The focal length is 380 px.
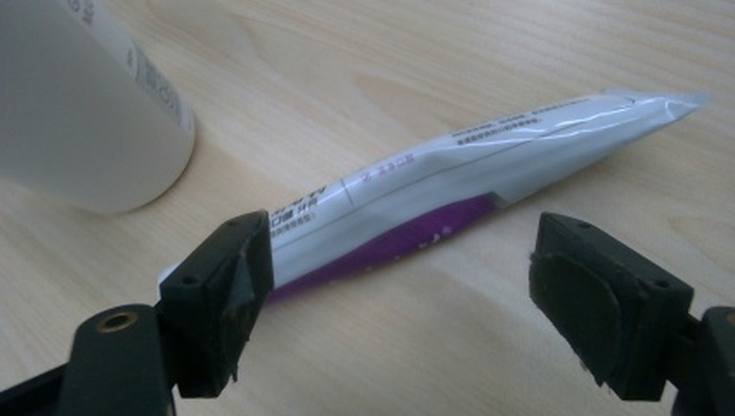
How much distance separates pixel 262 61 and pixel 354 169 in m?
0.08

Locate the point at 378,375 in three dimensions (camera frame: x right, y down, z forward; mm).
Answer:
(4, 63, 141)

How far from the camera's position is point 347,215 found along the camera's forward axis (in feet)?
0.45

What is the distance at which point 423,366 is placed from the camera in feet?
0.46

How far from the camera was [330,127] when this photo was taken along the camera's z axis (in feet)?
0.59

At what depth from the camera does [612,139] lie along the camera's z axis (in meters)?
0.13

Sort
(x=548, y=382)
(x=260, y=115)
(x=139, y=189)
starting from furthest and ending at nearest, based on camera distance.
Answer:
1. (x=260, y=115)
2. (x=139, y=189)
3. (x=548, y=382)

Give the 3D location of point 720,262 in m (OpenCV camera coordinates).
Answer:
(0.130, 0.020, 0.138)

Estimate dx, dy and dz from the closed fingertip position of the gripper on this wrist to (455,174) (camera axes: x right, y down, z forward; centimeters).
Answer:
(2.3, -1.9, 2.6)

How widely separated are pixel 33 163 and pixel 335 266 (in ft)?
0.35

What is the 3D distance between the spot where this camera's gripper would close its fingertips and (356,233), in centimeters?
2.9

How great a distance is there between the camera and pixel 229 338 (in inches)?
2.77

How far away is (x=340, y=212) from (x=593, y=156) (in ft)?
0.31

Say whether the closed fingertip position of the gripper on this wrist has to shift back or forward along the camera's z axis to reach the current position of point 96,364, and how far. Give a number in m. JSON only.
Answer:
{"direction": "back", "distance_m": 0.059}

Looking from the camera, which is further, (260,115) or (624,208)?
(260,115)

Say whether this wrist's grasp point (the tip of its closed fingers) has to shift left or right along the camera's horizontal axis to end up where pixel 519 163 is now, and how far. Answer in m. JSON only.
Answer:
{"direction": "right", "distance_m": 0.046}

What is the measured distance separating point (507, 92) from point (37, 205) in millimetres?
235

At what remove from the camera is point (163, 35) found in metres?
0.21

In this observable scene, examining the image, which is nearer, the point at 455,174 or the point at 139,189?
the point at 455,174

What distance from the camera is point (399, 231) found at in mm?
142

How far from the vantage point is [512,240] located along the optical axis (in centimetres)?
15.0

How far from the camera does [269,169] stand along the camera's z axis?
6.92 inches

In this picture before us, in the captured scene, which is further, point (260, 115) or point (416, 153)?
point (260, 115)

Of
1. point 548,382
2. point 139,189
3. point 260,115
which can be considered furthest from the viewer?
point 260,115

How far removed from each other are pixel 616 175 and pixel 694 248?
0.04 m

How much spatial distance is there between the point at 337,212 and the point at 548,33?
0.14 metres

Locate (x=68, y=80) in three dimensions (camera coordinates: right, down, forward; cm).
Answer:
(-9.1, -3.9, 11.4)
